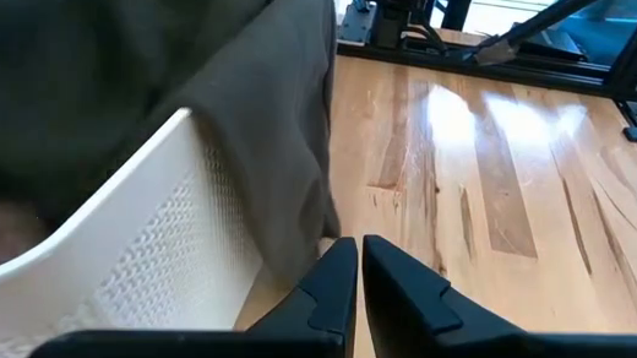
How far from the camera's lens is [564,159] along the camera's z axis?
496 millimetres

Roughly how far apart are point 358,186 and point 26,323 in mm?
353

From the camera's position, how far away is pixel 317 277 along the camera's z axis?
0.258 ft

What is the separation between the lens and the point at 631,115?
589 millimetres

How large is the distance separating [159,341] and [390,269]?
5.5 cm

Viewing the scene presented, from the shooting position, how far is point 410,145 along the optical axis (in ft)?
1.63

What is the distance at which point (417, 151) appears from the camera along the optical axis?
1.593ft

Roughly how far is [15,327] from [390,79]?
586 millimetres

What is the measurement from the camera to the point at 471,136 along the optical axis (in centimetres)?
51.9

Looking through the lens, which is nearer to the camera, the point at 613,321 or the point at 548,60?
the point at 613,321

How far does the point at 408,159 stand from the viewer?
0.47 meters

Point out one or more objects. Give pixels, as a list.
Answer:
- hanging cloth [289,124]

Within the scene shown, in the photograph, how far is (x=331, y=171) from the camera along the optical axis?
1.473 ft

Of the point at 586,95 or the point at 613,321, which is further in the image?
the point at 586,95

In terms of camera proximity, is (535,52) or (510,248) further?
(535,52)

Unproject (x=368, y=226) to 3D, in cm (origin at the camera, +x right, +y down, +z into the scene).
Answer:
(4.9, 4.6, 39.0)

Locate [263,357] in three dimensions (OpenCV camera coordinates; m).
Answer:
(-0.005, 0.016, 0.034)

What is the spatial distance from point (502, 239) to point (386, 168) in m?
0.14
